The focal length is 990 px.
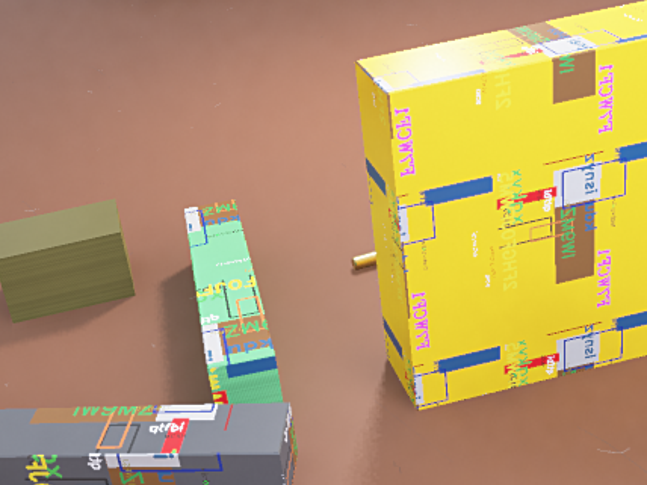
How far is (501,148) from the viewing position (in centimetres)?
50.0

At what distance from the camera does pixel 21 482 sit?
20.42 inches

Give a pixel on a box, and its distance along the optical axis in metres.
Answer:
(230, 308), 0.594 metres

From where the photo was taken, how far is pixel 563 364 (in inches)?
22.54

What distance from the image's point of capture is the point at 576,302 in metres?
0.555

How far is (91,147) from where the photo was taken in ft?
3.229

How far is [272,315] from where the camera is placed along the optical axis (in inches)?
26.31

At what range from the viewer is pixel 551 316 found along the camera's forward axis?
1.821 ft

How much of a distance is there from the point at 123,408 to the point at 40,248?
19.0cm

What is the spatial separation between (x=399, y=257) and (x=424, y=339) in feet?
0.168

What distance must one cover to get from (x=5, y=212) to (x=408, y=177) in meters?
0.498

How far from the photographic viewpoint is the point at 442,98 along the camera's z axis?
48.0 centimetres

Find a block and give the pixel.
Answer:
[62, 260]

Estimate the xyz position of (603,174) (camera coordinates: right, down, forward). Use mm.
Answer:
(144, -35, 522)

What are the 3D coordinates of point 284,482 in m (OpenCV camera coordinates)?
(-0.020, 0.121, 0.500)
